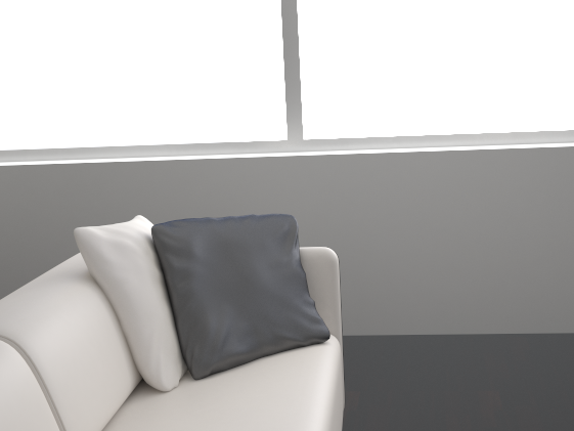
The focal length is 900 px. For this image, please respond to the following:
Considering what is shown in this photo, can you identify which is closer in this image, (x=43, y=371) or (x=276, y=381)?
(x=43, y=371)

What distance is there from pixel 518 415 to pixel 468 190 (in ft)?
4.01

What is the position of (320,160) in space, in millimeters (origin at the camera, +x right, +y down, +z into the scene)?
(159, -259, 4208)

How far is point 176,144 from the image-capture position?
14.8 feet

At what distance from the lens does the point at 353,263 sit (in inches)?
168

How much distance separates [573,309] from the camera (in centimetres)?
415

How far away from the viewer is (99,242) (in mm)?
2632

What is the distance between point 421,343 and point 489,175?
2.73 ft

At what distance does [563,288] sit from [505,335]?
1.13 feet

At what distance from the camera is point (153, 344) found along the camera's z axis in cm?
262

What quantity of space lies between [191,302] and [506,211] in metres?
1.91

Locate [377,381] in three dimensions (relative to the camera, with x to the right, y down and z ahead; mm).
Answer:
(367, 671, 3671)

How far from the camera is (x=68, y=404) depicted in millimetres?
2143

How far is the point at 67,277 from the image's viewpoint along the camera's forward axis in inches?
102

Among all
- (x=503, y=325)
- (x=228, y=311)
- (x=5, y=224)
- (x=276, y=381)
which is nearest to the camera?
(x=276, y=381)

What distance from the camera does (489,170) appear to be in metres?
4.10

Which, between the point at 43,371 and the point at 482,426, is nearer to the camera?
the point at 43,371

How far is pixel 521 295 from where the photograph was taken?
164 inches

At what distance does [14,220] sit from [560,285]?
2636mm

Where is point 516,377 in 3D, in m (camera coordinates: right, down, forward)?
(0.92, 0.65, 3.62)

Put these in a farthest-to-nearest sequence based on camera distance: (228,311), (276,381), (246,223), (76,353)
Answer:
(246,223), (228,311), (276,381), (76,353)

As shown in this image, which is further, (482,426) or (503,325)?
(503,325)

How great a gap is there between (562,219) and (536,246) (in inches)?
6.6
